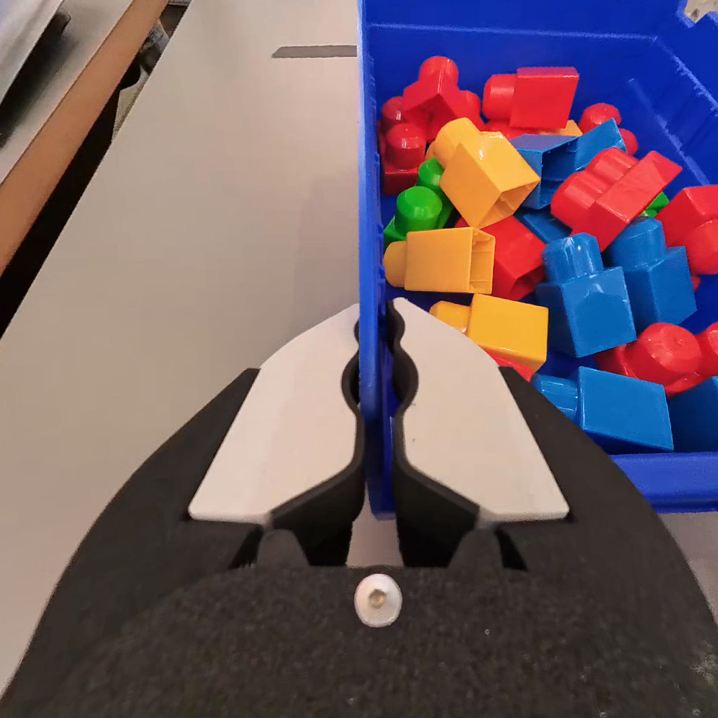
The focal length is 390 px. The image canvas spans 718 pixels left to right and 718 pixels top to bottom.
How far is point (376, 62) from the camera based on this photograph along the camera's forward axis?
0.828 ft

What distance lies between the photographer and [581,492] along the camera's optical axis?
6.5cm

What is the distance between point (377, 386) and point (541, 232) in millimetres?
168

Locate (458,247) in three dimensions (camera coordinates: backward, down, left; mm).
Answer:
(-184, -56, -50)

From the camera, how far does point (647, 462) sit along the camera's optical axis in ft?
0.444

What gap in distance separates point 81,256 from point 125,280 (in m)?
0.045

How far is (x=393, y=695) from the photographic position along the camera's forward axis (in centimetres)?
4.4

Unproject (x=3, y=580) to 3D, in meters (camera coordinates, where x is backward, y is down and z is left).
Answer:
(-0.196, 0.099, 0.161)

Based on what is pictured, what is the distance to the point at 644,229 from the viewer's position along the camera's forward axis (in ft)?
0.589

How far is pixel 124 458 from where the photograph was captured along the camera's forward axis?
21.6 centimetres

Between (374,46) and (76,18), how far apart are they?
14.48 inches

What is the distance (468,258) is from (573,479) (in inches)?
5.31

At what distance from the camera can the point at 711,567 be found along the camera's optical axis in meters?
0.171

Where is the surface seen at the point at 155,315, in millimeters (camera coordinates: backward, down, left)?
(-256, -30, 130)

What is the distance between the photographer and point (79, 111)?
34.5cm

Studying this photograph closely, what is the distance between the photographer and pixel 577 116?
0.280 meters

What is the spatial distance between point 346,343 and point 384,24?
253 millimetres
